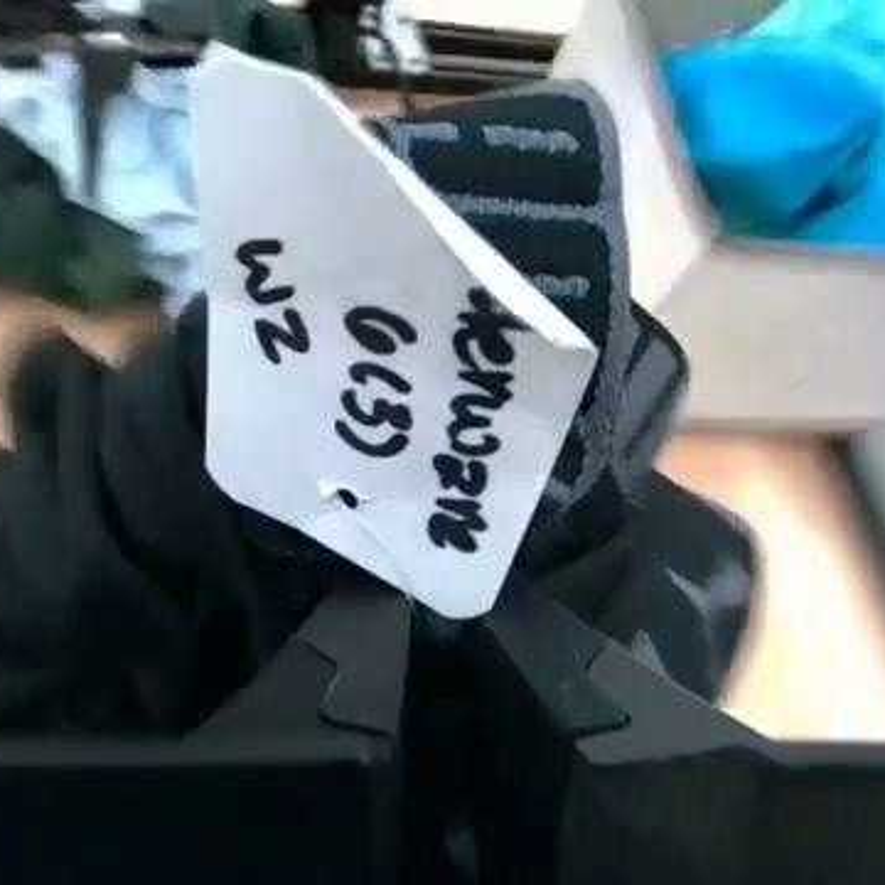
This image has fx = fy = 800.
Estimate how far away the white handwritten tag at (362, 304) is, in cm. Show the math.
Actual span ≈ 4.0 cm
Edges: (251, 506), (427, 188)
Span in pixels = √((427 - 251)² + (506 - 188)²) = 363 px
Depth = focal length · actual span / span in pixels = 800 · 4.0 / 363 = 8.8 cm
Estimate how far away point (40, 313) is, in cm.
53.8
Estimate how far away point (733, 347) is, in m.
0.519
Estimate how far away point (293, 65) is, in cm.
64.1
